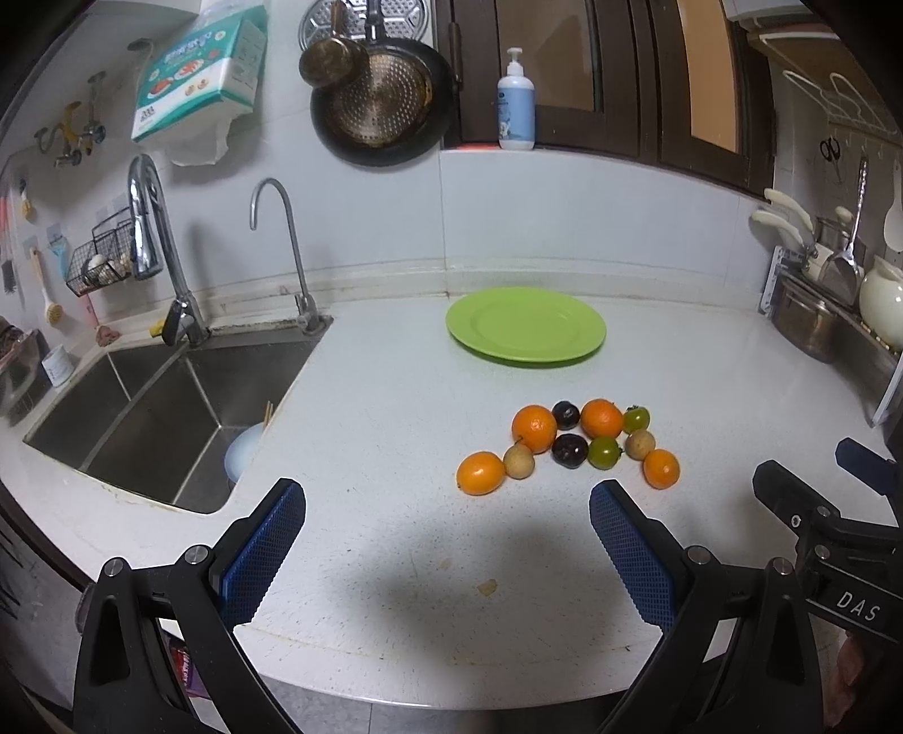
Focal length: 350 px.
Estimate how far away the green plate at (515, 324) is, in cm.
47.0
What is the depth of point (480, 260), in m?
0.554
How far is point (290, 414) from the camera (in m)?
0.347
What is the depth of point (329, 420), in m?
0.336
